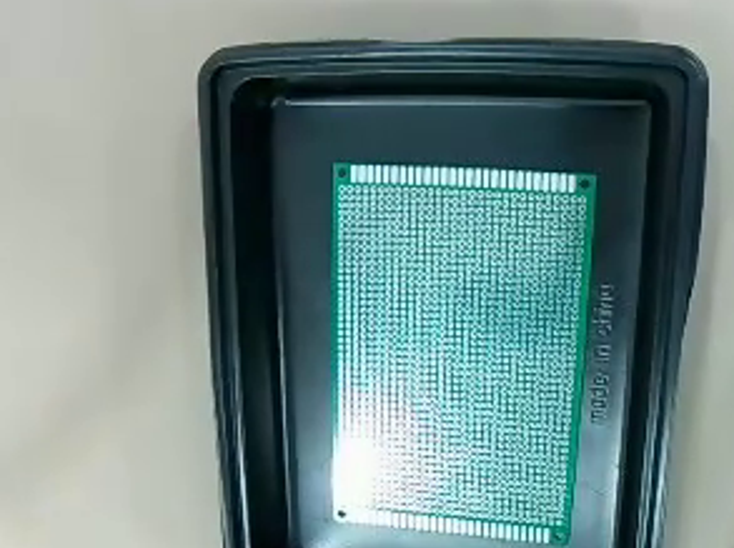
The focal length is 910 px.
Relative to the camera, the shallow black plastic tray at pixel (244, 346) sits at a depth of 0.270 m.
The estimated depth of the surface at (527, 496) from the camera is 0.277 m.
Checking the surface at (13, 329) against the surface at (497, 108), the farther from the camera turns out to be the surface at (13, 329).
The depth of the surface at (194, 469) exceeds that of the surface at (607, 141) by 0.058 m.
